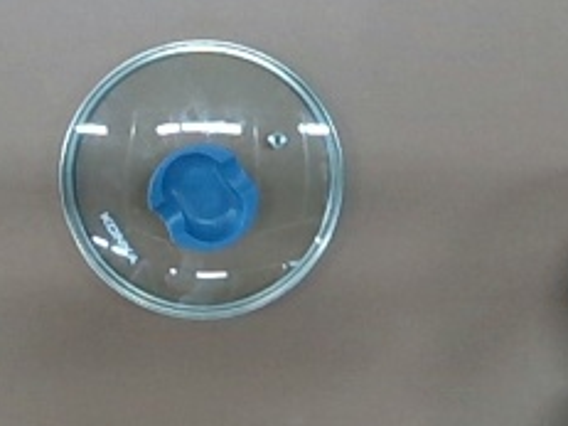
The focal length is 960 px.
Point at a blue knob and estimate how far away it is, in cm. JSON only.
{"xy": [200, 190], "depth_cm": 53.0}
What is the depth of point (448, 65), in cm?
57.6
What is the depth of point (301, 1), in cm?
56.8
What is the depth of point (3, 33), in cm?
56.4
